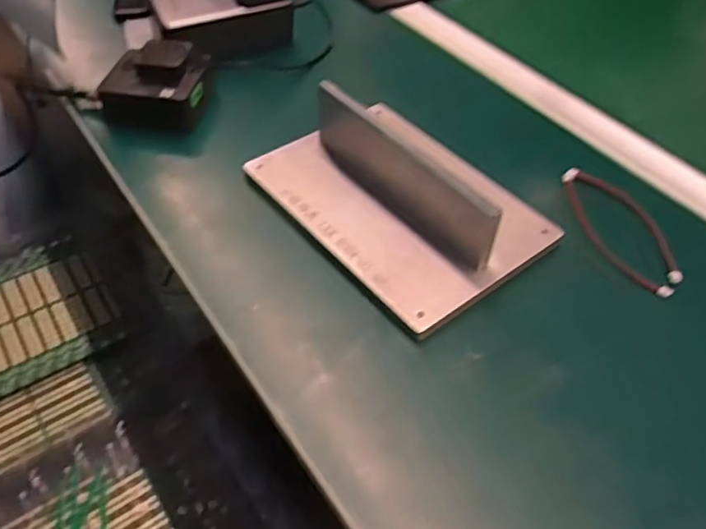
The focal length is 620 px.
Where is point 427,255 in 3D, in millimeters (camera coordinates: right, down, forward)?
(50, -6, 416)

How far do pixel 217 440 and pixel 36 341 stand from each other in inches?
8.66

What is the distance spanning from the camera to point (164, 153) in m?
0.523

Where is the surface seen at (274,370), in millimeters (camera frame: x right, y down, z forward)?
(-65, 89, 514)

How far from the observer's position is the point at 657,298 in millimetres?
416

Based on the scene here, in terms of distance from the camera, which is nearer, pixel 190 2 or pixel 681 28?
pixel 190 2

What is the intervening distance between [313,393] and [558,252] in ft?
0.712

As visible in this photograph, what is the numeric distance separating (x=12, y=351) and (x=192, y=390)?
0.186m

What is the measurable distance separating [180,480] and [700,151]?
0.805m

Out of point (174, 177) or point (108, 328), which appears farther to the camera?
point (108, 328)

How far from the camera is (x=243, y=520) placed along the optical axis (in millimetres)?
525

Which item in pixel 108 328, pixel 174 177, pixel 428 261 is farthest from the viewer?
pixel 108 328

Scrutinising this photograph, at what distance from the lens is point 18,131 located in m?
0.755

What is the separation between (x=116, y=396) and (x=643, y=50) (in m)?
0.852

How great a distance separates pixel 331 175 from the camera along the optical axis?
0.469m

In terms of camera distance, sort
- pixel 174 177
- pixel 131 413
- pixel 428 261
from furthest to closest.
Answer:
pixel 131 413
pixel 174 177
pixel 428 261

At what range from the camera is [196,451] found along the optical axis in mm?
560

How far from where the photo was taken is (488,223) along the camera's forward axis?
0.382 m

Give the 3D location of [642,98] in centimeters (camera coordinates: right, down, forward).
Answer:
(44.2, -25.4, 95.0)

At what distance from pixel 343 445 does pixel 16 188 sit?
58.4 centimetres

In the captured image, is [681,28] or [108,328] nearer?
[108,328]

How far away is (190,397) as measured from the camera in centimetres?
59.8

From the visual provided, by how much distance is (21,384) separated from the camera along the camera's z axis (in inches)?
23.27
